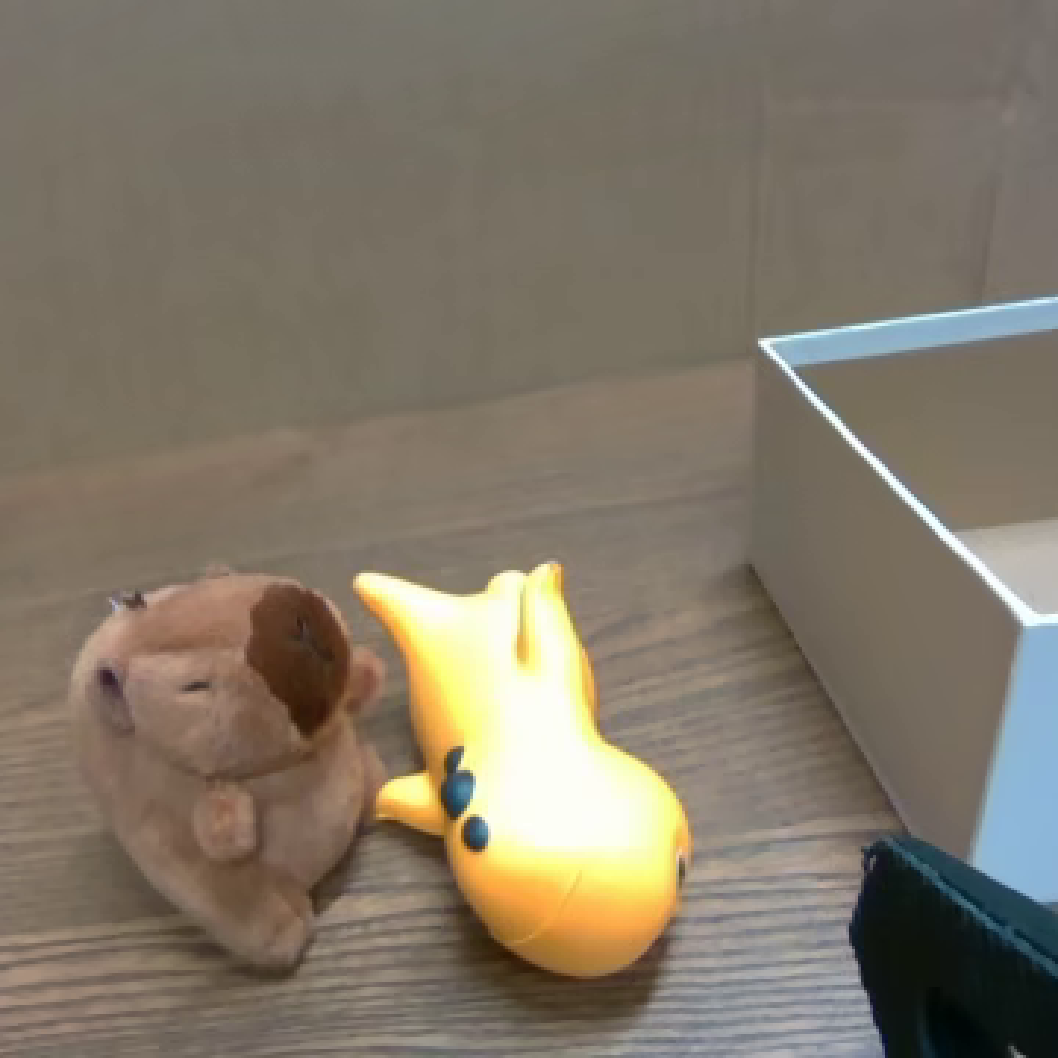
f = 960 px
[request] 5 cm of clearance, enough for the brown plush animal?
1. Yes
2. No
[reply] 2.
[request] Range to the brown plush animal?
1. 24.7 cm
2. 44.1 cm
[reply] 1.
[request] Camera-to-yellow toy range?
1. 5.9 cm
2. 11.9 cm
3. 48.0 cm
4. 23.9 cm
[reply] 4.
